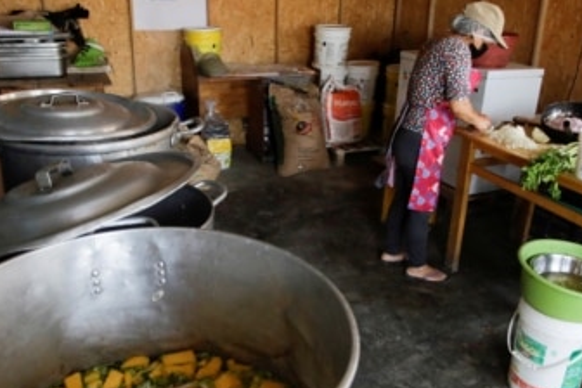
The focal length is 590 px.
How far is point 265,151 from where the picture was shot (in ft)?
18.0

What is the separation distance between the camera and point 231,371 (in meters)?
1.54

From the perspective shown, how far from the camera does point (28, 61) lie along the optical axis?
13.0 feet

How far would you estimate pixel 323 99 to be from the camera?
5.45 metres

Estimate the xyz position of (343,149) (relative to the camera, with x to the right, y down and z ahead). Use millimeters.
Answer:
(494, -396, 5486)

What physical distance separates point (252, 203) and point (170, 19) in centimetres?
201

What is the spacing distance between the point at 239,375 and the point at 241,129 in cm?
449

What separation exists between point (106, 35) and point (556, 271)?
169 inches

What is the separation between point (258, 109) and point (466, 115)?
2.65 metres

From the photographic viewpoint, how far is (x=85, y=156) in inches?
76.6

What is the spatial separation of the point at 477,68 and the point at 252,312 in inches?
123

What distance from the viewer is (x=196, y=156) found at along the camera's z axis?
1.69 m

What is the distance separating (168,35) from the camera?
5548 millimetres

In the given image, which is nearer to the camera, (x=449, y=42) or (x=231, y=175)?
(x=449, y=42)

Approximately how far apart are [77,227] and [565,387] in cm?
202

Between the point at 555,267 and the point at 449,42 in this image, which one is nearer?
the point at 555,267

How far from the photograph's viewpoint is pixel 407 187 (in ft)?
11.3

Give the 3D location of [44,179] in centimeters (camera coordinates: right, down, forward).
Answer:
(-58, -3, 145)

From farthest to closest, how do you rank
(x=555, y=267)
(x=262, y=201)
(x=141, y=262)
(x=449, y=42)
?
(x=262, y=201)
(x=449, y=42)
(x=555, y=267)
(x=141, y=262)

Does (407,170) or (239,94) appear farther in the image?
(239,94)

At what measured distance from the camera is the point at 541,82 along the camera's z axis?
4318 mm

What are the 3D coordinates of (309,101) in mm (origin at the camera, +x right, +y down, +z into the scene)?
(165, -778, 5156)

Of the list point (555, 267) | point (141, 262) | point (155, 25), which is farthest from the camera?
point (155, 25)
